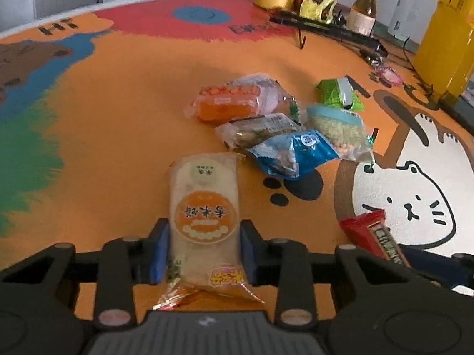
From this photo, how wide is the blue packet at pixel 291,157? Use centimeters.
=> Around 3.2 cm, I'd say.
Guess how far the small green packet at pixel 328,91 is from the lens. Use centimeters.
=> About 29.4 cm from the camera.
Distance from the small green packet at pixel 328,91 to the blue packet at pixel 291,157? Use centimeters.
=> Roughly 13.4 cm.
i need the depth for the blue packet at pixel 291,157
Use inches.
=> Roughly 7.9 in from the viewpoint.
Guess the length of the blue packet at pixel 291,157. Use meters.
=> Approximately 0.048 m.
